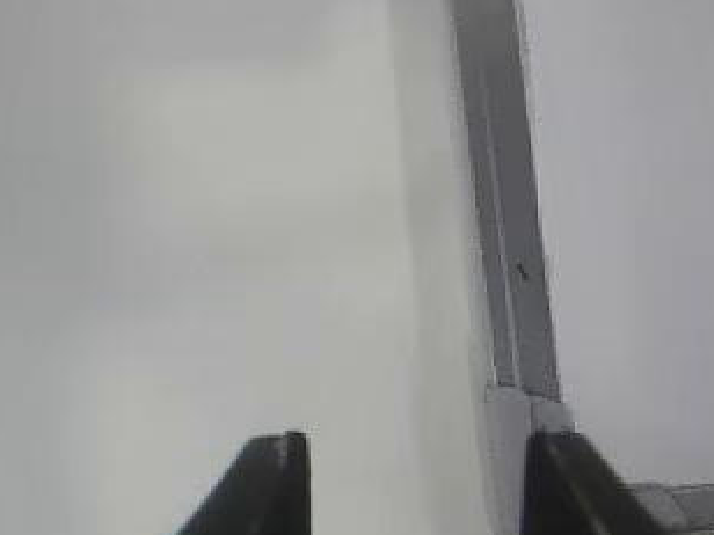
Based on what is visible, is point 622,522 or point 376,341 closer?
point 622,522

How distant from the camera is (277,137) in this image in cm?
30.3

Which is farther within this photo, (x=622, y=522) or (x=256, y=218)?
(x=256, y=218)

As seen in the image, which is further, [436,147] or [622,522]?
[436,147]

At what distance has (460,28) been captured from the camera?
0.991 ft

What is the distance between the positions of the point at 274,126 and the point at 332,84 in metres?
0.02

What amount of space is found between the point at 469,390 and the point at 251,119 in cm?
9.2

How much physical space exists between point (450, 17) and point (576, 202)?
60 mm

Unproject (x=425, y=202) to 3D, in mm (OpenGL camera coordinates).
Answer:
(18, 17, -300)

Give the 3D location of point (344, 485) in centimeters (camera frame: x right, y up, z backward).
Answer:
(-0.3, -5.6, -29.5)

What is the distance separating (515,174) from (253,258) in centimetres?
7.2

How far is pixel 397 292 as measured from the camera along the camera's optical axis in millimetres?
298

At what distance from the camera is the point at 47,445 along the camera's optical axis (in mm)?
299

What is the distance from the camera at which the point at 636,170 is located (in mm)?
296

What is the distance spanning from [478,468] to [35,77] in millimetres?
156

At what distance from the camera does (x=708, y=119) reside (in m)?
0.30

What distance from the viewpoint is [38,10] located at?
12.19 inches

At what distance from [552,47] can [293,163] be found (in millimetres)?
76

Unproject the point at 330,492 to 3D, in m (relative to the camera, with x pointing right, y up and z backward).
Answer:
(-0.007, -0.057, -0.295)

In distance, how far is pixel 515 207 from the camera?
0.30m

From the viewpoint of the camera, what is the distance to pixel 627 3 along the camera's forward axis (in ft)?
0.98
